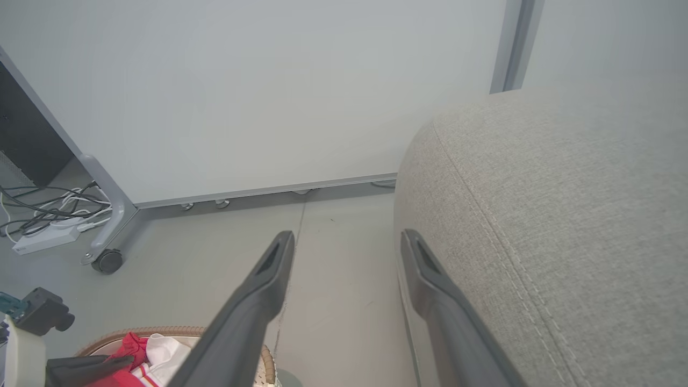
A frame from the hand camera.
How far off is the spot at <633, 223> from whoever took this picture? 13.2 centimeters
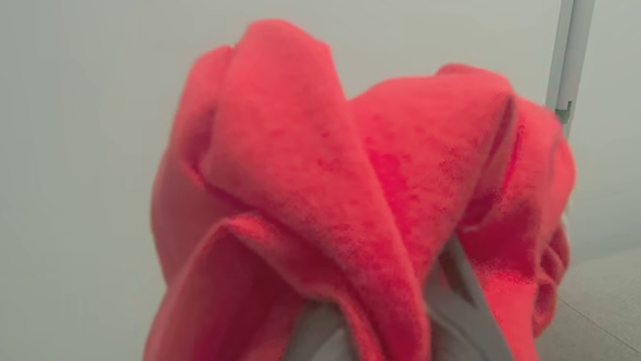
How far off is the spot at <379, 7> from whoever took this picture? 69.7 centimeters
